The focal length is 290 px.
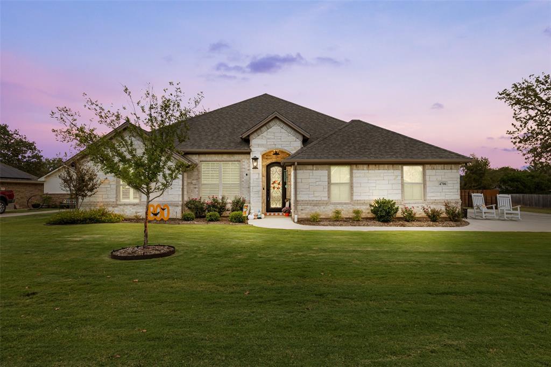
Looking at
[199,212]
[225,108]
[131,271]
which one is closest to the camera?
[131,271]

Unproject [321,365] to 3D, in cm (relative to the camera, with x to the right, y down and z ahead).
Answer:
(45, 179, 290)

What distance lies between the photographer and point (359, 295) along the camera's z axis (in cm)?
489

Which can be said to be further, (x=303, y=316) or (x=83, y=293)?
(x=83, y=293)

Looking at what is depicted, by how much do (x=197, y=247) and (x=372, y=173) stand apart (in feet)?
33.9

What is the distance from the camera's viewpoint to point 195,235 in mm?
10703

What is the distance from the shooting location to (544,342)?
337cm

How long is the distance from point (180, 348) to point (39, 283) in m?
4.14

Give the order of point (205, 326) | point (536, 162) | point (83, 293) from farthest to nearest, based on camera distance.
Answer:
point (536, 162) → point (83, 293) → point (205, 326)

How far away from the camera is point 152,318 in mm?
4020

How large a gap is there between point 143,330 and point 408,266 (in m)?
5.55

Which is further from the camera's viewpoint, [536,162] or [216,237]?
[536,162]

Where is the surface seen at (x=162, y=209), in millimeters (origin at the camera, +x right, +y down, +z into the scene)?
(-5880, 1355, 15305)

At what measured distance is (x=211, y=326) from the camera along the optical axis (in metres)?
3.76

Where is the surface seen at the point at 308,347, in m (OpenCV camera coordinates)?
(0.36, 1.80, 3.24)

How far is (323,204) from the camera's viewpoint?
1528 centimetres

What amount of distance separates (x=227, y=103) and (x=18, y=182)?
71.1 feet

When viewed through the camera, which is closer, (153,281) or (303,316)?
(303,316)

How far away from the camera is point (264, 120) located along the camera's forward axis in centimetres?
1670

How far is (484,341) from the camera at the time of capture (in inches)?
133

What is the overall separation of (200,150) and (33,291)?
40.0 feet

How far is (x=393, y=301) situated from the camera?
4.64 metres

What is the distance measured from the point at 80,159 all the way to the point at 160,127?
10782mm
